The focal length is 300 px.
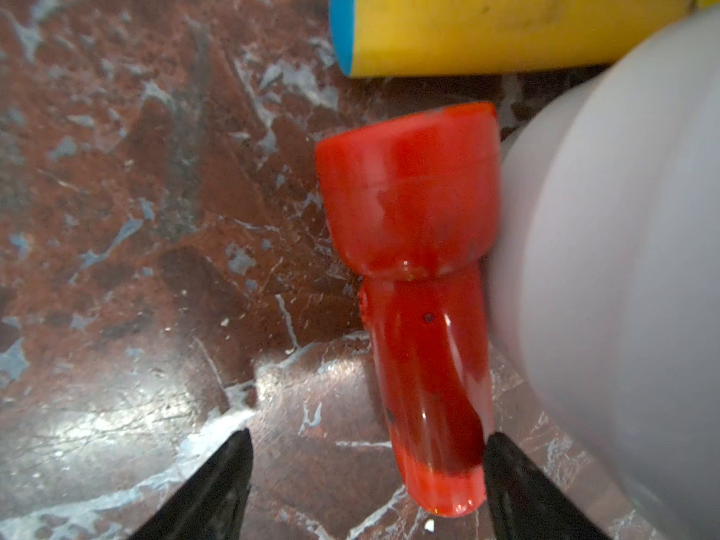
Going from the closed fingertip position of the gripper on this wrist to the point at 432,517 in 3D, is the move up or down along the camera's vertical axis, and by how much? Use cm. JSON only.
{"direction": "down", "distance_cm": 6.2}

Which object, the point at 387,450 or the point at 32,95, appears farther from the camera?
the point at 387,450

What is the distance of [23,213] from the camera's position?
0.081 metres

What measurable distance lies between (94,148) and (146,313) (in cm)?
4.5

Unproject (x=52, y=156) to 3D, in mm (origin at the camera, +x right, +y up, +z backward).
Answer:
(-80, 27, -80)

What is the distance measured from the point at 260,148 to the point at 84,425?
0.098 meters

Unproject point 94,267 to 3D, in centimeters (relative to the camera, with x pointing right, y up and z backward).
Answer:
(-7.6, 0.1, -8.8)

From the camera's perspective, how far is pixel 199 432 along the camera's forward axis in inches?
4.22

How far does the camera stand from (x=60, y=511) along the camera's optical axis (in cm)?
10.1

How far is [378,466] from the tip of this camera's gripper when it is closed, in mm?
47

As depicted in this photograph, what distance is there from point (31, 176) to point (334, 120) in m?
0.081

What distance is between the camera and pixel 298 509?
12.6cm

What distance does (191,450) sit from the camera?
0.108m

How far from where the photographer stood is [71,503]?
0.332ft

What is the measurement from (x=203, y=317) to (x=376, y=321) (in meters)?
0.058

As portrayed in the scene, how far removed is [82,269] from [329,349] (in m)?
0.077

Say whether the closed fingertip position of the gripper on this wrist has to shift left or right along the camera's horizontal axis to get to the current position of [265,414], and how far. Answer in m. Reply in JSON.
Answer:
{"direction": "left", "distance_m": 0.037}

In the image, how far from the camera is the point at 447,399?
83 mm

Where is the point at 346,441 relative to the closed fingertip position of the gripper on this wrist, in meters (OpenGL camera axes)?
(-0.008, -0.014, -0.030)

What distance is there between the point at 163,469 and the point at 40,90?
0.365 feet

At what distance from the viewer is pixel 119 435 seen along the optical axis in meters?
0.100

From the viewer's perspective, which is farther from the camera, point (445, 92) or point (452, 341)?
point (445, 92)

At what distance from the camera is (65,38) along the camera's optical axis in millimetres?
76

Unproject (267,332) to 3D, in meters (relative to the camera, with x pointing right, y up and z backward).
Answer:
(-0.032, -0.020, -0.106)

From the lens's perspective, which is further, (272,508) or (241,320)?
(272,508)
